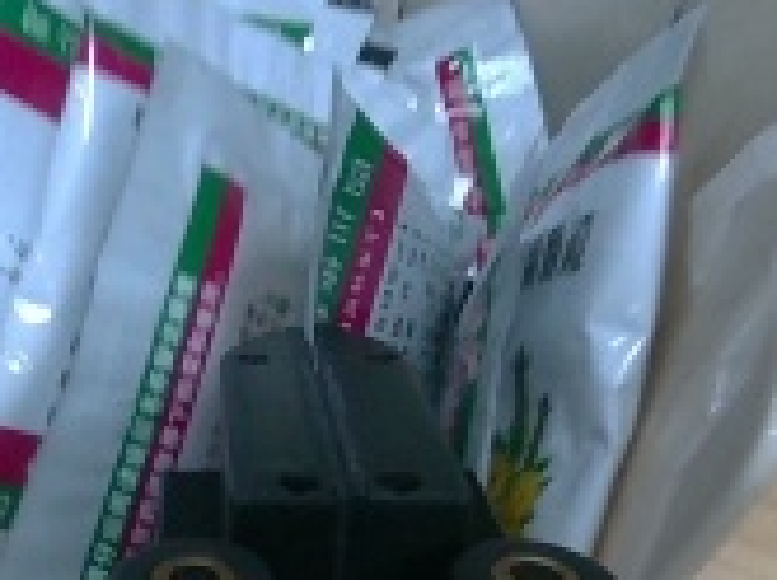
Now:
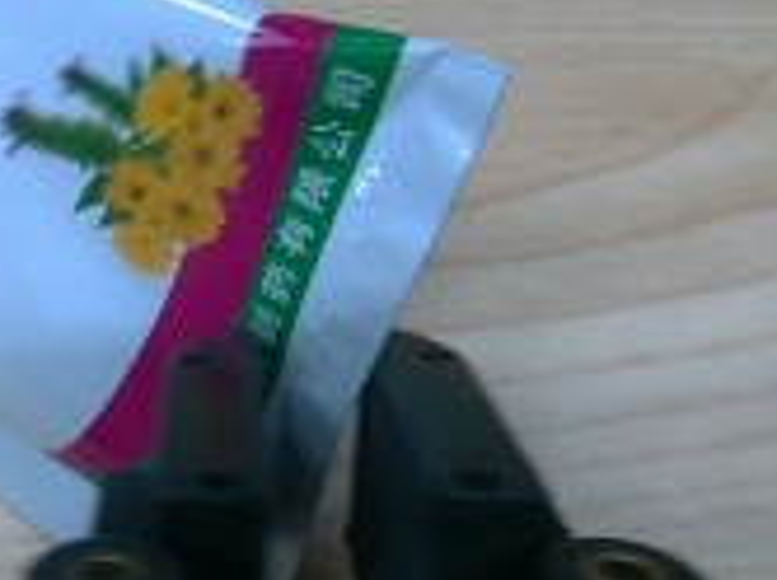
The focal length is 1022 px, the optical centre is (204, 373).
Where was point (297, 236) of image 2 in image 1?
moved
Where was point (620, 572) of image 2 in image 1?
on the gripper
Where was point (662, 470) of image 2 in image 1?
out of view
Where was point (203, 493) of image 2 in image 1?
on the gripper
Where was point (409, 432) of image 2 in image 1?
on the gripper
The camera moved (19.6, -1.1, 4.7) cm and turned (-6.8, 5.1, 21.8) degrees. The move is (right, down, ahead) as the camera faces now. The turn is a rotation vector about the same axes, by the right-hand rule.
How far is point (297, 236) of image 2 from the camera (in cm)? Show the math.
In image 1: it moved, so can't triangulate
Estimated depth: about 9.3 cm
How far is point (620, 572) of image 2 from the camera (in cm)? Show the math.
In image 1: it moves with the camera, so can't triangulate
Estimated depth: about 7.1 cm
